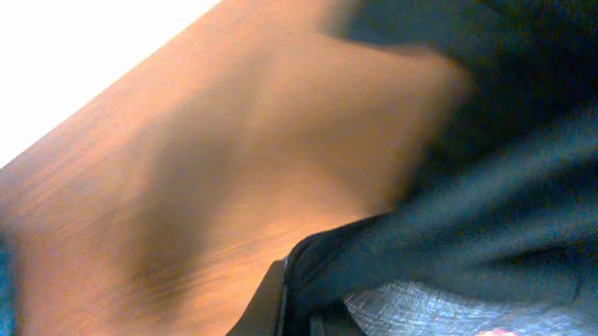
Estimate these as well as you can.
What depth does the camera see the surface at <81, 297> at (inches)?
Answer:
19.2
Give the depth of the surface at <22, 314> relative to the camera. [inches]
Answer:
21.6
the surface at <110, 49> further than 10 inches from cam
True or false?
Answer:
true
